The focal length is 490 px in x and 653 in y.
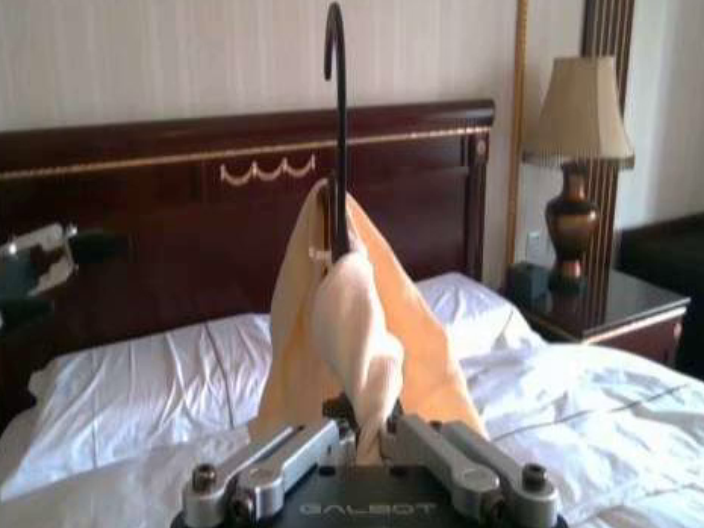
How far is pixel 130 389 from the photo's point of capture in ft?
4.425

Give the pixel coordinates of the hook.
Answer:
(341, 133)

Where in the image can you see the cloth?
(342, 313)

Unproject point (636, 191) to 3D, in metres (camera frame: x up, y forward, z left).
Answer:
(0.293, 2.683, -1.510)

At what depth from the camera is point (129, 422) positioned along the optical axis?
125.7cm

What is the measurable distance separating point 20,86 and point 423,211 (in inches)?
56.64

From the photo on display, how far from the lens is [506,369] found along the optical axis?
1.392 metres

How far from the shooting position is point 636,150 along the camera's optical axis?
2.620m

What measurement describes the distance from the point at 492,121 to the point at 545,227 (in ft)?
1.850

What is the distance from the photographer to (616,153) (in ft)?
6.400

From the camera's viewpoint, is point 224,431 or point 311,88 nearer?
point 224,431

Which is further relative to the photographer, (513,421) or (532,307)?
(532,307)

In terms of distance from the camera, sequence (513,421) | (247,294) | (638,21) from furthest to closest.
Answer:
(638,21) > (247,294) > (513,421)

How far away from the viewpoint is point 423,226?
2042 mm

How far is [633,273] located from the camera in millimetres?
2563

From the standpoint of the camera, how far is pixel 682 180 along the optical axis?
111.38 inches

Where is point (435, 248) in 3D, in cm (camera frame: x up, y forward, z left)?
(5.0, 209.2, -34.8)

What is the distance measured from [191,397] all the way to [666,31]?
2.636 metres

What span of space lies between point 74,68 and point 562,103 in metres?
1.786
